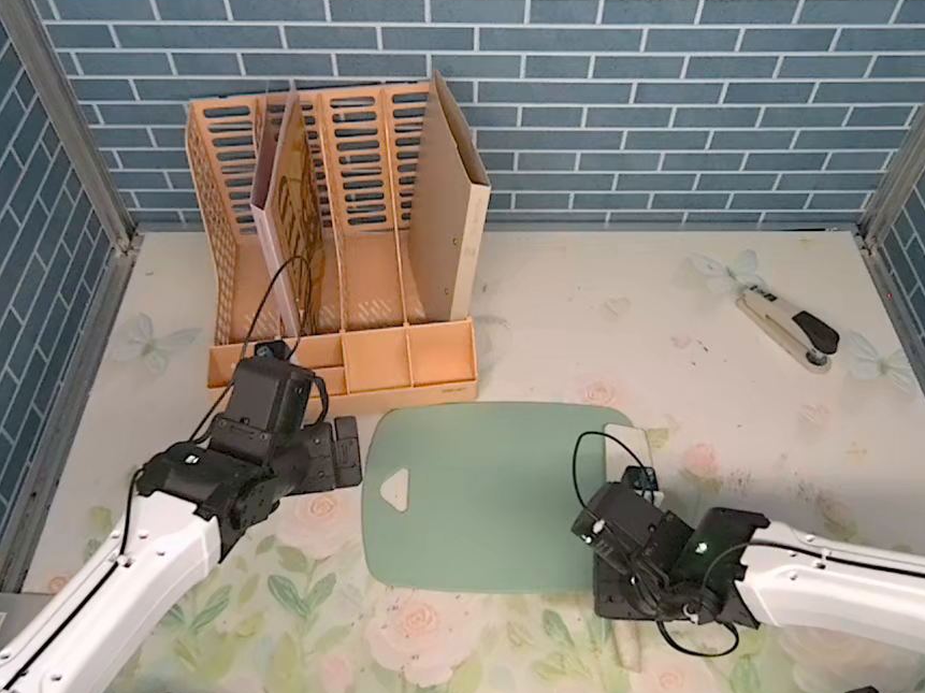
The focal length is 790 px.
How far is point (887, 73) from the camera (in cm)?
106.4
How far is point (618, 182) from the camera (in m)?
1.21
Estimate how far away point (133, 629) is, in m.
0.49
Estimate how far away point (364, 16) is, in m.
1.00
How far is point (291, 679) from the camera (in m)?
0.82
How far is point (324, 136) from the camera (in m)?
1.06
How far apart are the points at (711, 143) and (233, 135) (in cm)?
67.2
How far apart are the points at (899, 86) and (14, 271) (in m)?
1.19
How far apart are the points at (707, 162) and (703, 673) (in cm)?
69.9
